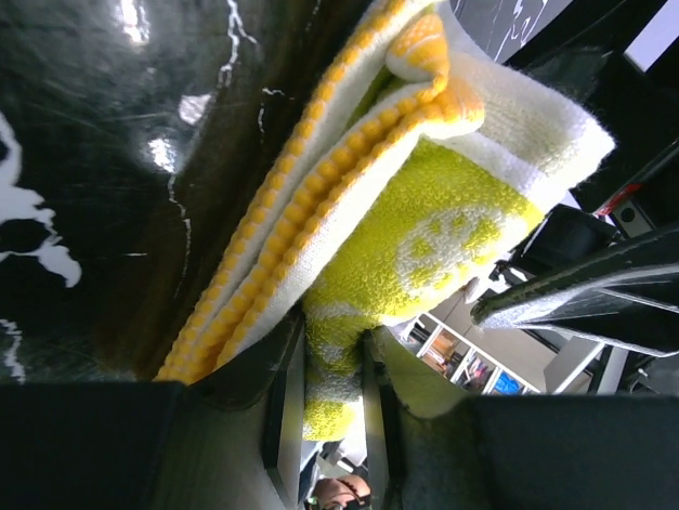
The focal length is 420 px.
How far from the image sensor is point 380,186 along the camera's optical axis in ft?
0.327

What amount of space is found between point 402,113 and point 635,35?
12.0cm

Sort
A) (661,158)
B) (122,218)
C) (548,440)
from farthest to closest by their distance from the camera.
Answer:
(661,158) → (122,218) → (548,440)

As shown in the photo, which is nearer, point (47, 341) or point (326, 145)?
point (47, 341)

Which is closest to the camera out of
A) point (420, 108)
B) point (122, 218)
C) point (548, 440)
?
point (548, 440)

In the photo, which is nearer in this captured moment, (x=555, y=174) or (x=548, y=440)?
(x=548, y=440)

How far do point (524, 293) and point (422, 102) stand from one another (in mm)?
65

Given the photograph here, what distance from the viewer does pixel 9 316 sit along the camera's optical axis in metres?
0.065

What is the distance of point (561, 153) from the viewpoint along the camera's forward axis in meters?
0.094

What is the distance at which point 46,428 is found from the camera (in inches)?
1.22

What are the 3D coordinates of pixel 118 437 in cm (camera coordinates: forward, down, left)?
(3.1, 1.3, 1.6)

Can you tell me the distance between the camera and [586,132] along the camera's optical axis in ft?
0.303

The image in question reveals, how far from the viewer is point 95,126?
5.8 cm

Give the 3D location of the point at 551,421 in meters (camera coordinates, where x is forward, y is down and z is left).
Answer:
(0.032, 0.013, -0.016)

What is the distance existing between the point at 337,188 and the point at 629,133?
134 millimetres

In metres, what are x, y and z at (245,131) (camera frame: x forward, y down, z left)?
(0.086, -0.025, 0.019)

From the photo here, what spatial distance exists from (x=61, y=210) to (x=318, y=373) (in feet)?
0.272

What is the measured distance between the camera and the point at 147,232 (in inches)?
3.13

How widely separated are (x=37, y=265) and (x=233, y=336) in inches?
2.00

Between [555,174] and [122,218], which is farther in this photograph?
[555,174]

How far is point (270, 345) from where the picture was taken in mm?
98

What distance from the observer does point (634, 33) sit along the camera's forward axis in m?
0.151

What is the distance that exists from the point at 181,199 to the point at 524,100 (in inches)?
3.06
